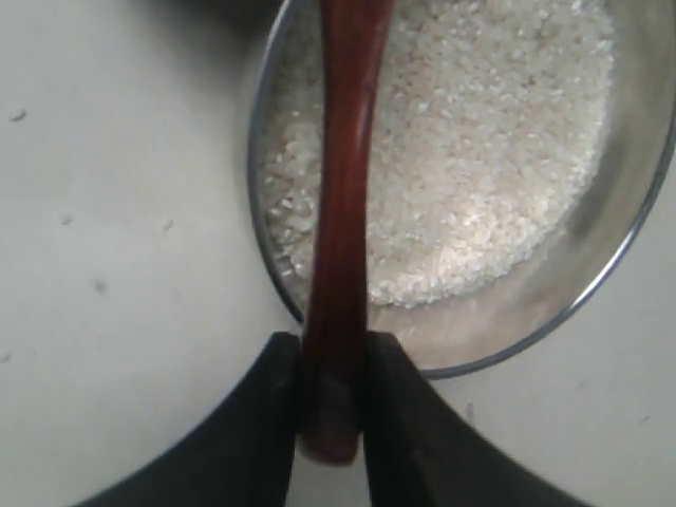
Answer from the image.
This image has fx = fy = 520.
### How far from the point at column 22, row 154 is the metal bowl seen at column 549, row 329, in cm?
approximately 17.0 centimetres

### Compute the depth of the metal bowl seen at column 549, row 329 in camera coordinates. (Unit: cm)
approximately 17.1 centimetres

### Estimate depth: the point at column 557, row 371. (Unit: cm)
approximately 28.4 centimetres

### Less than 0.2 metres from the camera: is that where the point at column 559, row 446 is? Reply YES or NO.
NO

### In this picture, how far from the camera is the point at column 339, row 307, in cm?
approximately 9.7 centimetres

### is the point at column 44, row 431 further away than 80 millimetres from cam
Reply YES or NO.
YES

